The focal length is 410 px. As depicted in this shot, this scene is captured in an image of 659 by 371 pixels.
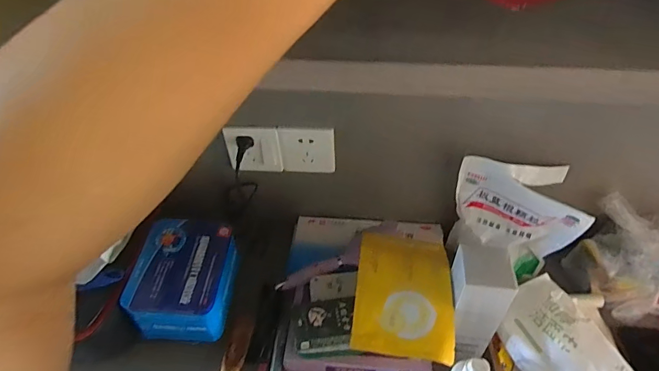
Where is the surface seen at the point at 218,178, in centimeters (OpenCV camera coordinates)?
(-21.3, -1.4, 79.5)

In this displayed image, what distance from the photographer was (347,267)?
684 millimetres

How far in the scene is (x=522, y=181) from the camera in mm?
617

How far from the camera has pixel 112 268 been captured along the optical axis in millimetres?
579

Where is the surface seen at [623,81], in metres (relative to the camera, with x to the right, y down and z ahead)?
(0.136, -0.048, 0.191)

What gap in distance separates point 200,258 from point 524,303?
0.470 meters

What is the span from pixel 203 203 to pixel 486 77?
0.680 m

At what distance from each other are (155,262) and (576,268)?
699 mm

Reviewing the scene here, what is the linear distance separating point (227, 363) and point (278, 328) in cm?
9.2

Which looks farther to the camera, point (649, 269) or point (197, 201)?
point (197, 201)

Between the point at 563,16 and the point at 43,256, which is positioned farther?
the point at 563,16

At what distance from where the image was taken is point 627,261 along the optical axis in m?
0.666

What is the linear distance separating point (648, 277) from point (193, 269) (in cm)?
68.8

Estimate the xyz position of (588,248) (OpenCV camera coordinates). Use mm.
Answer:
(445, 108, 710)

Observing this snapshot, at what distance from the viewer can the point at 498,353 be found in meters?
0.603

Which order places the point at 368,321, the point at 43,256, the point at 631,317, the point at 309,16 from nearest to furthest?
the point at 309,16
the point at 43,256
the point at 368,321
the point at 631,317

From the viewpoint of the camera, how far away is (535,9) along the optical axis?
0.831ft

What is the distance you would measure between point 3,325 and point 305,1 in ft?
0.607

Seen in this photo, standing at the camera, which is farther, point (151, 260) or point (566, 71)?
point (151, 260)

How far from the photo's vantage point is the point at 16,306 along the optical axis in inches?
7.04

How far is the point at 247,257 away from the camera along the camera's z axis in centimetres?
72.3

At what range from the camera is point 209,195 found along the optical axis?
2.611 ft

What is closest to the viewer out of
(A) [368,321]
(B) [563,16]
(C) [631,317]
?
(B) [563,16]
